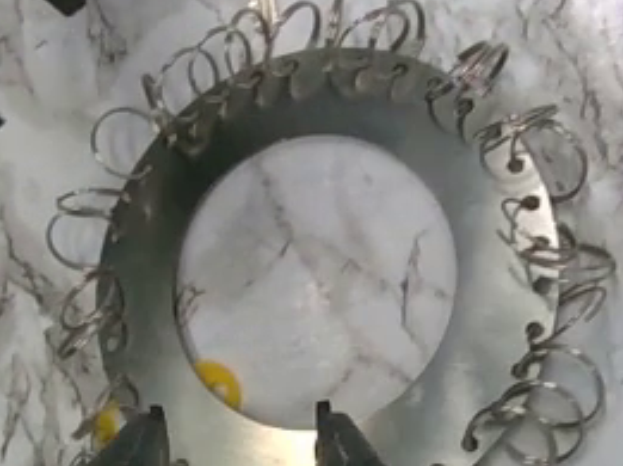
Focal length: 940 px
What's the range from the camera to pixel 574,99, in centimetres? No need to be exact. 26
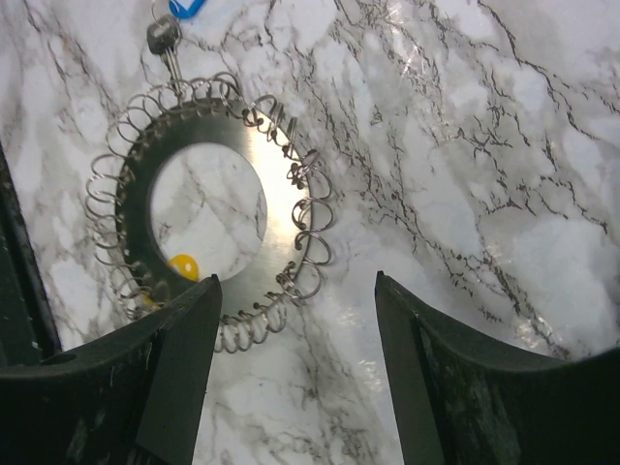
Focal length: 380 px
What's the range from the camera to pixel 315,269, in centimetres? No need to be exact. 22
